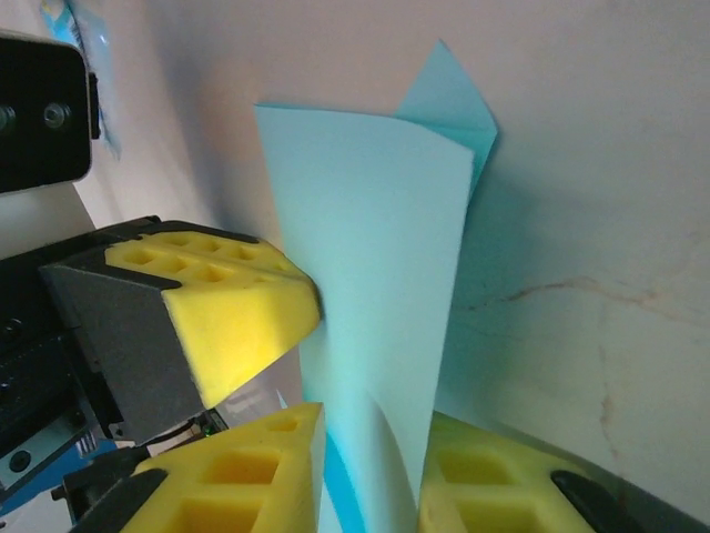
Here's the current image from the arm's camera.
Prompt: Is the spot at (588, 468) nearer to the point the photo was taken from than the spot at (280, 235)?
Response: Yes

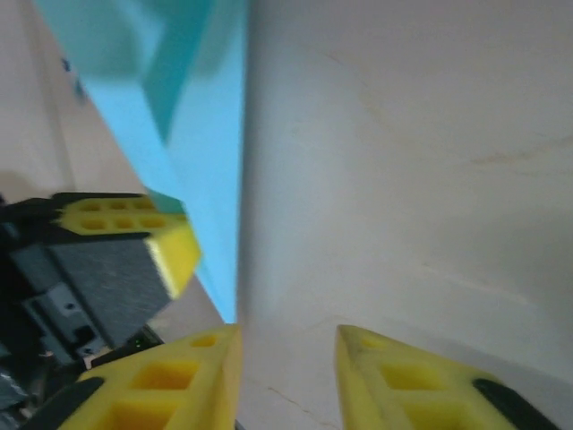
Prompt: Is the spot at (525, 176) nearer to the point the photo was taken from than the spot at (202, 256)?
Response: Yes

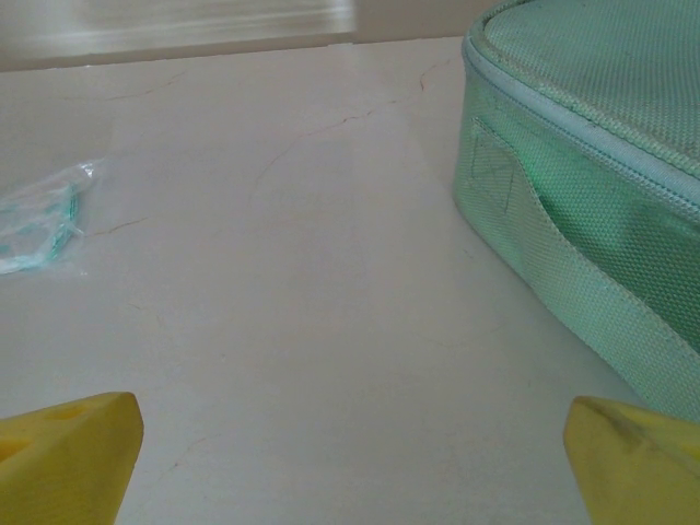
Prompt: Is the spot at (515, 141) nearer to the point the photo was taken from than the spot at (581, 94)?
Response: No

